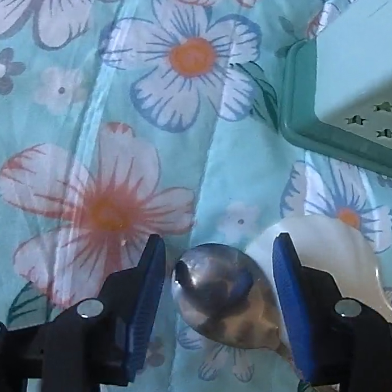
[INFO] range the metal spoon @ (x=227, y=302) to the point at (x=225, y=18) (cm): 12
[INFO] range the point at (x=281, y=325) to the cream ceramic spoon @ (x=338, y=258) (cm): 4
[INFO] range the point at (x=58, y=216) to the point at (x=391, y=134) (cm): 14
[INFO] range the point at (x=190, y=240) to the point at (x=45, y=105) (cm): 7
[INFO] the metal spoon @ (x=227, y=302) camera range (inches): 5
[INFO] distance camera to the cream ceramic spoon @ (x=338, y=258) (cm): 14
